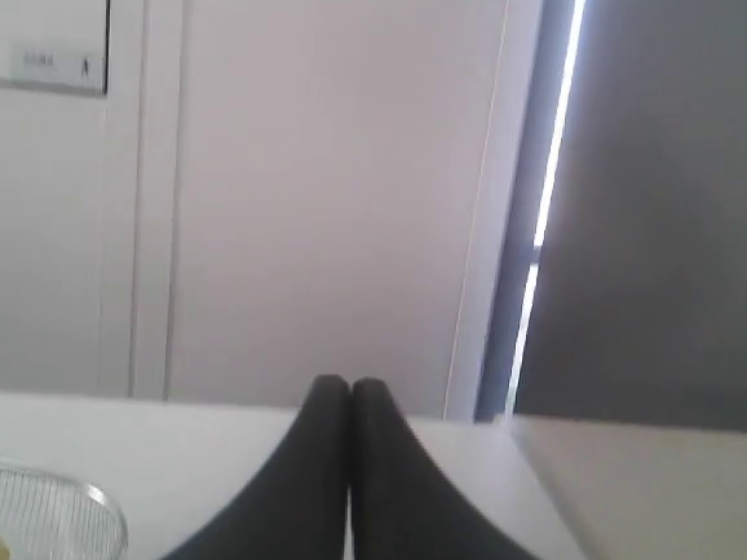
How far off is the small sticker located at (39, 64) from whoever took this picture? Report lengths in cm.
Roughly 96.7 cm
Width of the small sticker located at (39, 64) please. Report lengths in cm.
Roughly 5.5 cm
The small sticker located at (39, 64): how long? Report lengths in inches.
Roughly 5.4 in
